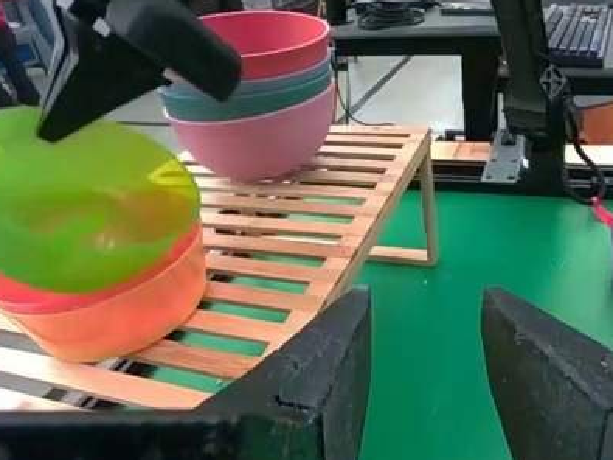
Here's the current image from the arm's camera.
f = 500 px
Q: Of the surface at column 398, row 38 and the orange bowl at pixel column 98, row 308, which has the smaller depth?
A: The orange bowl at pixel column 98, row 308.
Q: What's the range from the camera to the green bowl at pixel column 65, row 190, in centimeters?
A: 29.0 cm.
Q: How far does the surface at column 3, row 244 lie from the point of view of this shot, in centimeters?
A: 25.8 cm.
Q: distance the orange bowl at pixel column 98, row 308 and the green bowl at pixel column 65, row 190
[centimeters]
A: 6.9 cm.
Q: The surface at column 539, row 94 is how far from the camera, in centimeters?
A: 56.6 cm.
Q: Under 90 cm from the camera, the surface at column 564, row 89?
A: Yep.
